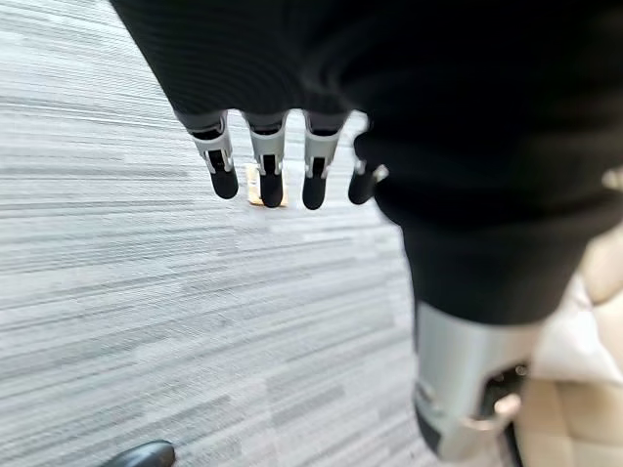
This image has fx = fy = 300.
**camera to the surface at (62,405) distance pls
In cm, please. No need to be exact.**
Its depth is about 46 cm.

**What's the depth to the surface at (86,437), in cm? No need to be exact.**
I'd estimate 47 cm.

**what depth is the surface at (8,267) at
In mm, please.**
Looks like 472 mm.

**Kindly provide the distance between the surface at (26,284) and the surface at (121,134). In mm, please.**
They're about 300 mm apart.

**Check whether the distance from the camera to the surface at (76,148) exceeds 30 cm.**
Yes

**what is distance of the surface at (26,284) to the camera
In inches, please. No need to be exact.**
The depth is 19 in.

